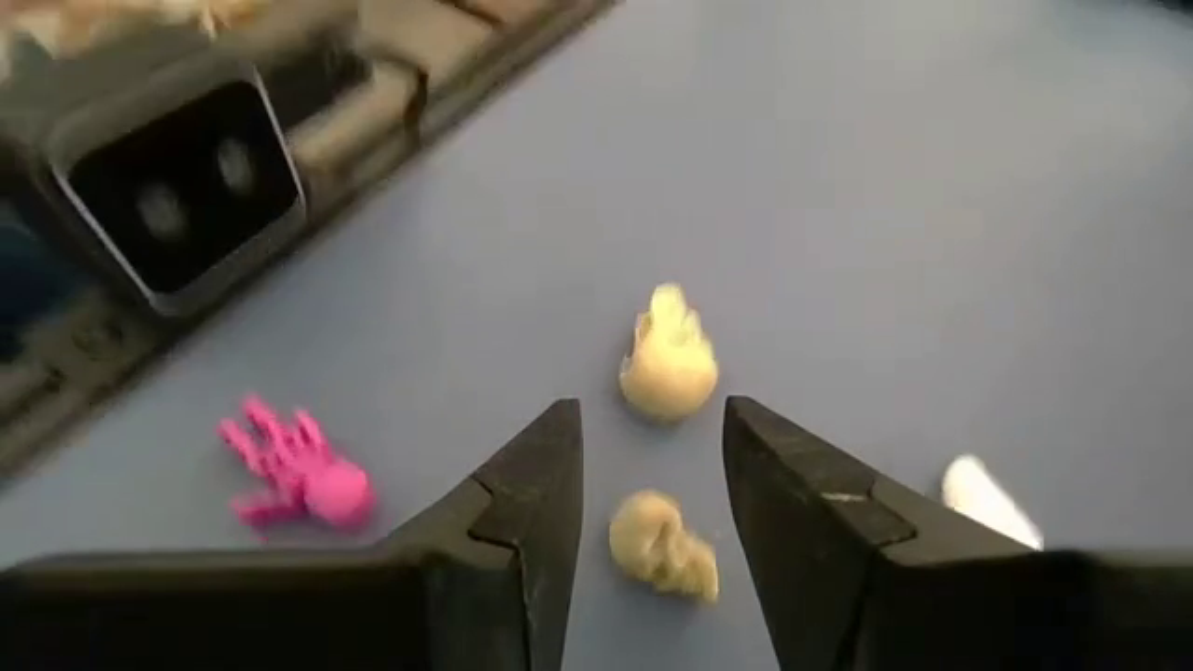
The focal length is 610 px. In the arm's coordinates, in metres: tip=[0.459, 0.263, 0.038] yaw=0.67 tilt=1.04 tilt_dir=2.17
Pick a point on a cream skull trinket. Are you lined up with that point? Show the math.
Cream skull trinket: at (664, 547)
Where the gripper would land if lowered straight down: (624, 502)
Error right in the picture ≈ 0.008 m
Error up in the picture ≈ -0.010 m
Picture right, in the arm's axes = (cos(yaw), sin(yaw)) = (cos(0.67), sin(0.67)) = (0.784, 0.621)
Picture up, in the arm's axes = (-sin(yaw), cos(yaw)) = (-0.621, 0.784)
Move = error right * picture right + error up * picture up = 0.008 * (0.784, 0.621) + (-0.010) * (-0.621, 0.784) = (0.012, -0.003) m
New position = tip + move = (0.459, 0.263) + (0.012, -0.003) = (0.471, 0.260) m
Length of the move = sqrt(0.012^2 + (-0.003)^2) = 0.012 m
Lined up (within 0.02 m)? 0.012 < 0.02, so yes
